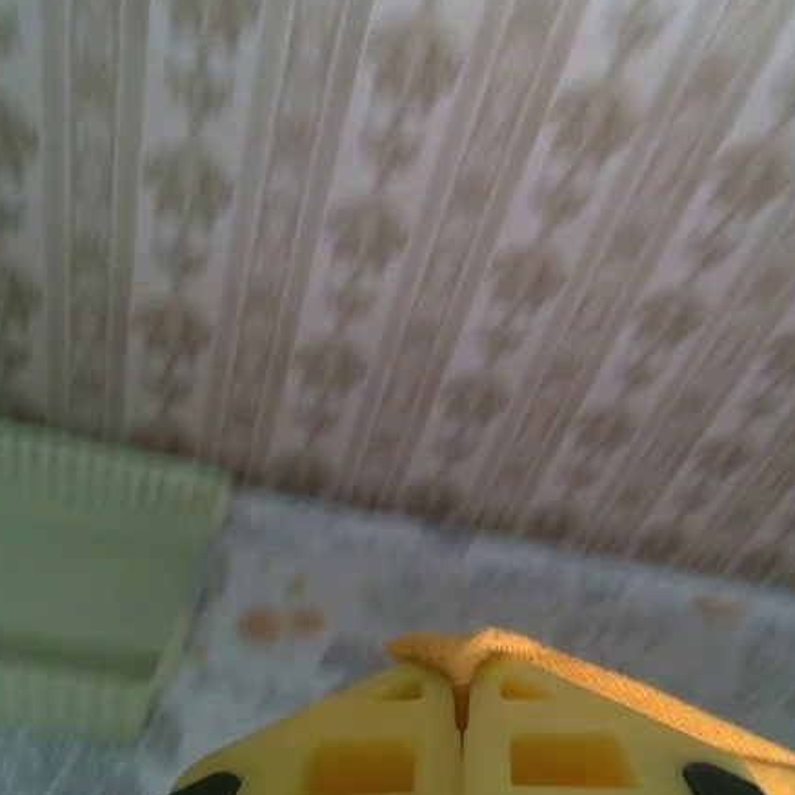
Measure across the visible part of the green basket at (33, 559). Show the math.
Physical size ≈ 22.5 cm
Opposite edges: (5, 721), (46, 431)
Size in pixels = √((46 - 5)² + (721 - 431)²) = 293 px
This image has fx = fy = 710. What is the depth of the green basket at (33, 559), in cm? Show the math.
Depth = focal length · physical size / size in pixels = 710 · 22.5 / 293 = 54.5 cm
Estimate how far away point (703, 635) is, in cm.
76.8
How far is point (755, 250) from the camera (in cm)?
60.8
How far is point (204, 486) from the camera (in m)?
0.602
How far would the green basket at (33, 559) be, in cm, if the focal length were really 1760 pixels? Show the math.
Depth = focal length · physical size / size in pixels = 1760 · 22.5 / 293 = 135.2 cm
